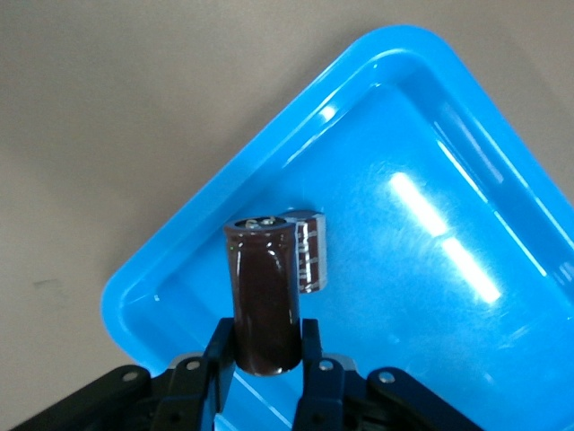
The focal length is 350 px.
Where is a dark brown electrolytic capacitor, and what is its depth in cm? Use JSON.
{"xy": [262, 242], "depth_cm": 13.0}
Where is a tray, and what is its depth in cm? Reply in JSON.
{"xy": [449, 289], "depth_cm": 23.3}
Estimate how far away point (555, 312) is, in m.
0.233
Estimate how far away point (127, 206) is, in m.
0.234
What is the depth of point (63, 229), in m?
0.241
